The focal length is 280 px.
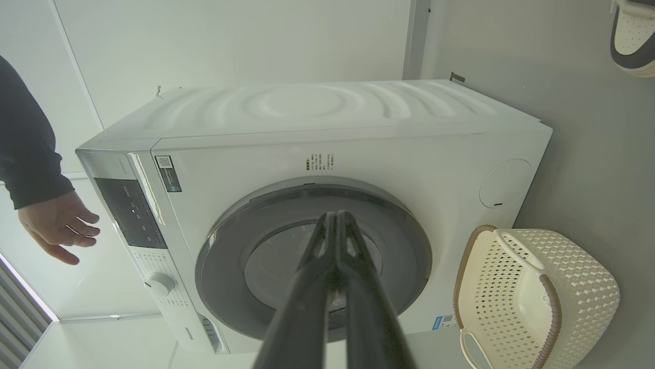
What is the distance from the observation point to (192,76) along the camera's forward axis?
96.1 cm

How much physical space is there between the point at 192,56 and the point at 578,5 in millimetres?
1006

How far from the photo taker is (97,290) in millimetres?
1325

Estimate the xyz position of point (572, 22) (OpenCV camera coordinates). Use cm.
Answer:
(43.1, -28.6, 46.0)

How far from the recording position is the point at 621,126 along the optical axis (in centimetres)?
39.7

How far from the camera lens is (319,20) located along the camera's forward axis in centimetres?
92.5

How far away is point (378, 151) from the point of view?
18.17 inches

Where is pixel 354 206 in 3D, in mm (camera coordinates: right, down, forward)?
(43, 36, 459)

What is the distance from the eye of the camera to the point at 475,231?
56.9cm

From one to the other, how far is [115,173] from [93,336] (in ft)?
4.540

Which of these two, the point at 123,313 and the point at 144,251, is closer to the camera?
the point at 144,251

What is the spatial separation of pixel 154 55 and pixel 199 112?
23.50 inches

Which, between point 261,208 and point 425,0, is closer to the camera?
point 261,208

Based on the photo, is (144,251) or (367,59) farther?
(367,59)

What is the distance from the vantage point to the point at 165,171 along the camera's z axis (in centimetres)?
43.1

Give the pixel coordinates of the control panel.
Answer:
[130,213]

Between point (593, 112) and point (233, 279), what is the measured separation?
68.7cm

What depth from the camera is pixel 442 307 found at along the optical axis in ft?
2.446
